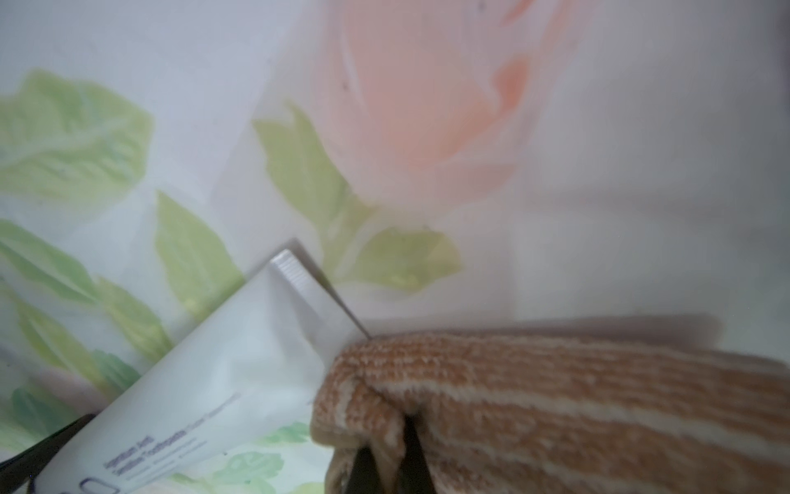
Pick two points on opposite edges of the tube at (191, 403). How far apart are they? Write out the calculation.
Real size ≈ 4.0 cm
Edge pixels: (157, 364), (231, 447)
Apparent size = √((231 − 157)² + (447 − 364)²) = 111 px
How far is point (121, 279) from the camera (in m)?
0.088
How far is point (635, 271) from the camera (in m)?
0.062
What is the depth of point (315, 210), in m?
0.066
